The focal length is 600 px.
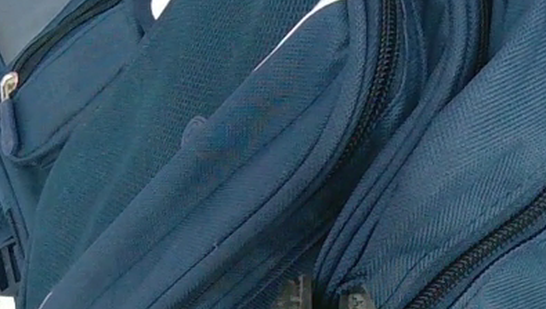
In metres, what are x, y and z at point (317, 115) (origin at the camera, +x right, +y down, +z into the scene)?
(0.011, -0.009, 0.146)

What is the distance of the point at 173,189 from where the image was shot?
0.16 metres

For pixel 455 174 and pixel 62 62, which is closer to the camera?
pixel 455 174

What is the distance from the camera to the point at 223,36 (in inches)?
6.93

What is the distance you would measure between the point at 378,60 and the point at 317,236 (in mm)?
45

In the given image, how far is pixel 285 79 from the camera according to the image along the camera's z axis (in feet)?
0.49

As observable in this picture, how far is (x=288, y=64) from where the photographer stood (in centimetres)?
15.0

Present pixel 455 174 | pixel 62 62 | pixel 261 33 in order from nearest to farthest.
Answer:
pixel 455 174, pixel 261 33, pixel 62 62

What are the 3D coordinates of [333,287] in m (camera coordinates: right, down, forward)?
(0.014, 0.030, 0.131)

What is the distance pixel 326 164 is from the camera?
139mm

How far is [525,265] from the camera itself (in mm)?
153

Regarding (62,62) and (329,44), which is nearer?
(329,44)

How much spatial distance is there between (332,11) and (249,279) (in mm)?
70

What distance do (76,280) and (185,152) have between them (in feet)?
0.20

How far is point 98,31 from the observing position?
338 mm

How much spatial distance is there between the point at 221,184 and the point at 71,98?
8.27 inches

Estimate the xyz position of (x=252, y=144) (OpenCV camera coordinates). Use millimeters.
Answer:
(-5, -2, 154)

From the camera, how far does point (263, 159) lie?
15.0 centimetres

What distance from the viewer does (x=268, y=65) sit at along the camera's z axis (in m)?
0.15

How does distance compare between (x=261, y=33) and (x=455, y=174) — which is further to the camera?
(x=261, y=33)

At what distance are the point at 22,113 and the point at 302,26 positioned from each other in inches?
10.32

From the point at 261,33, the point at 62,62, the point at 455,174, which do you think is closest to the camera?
the point at 455,174
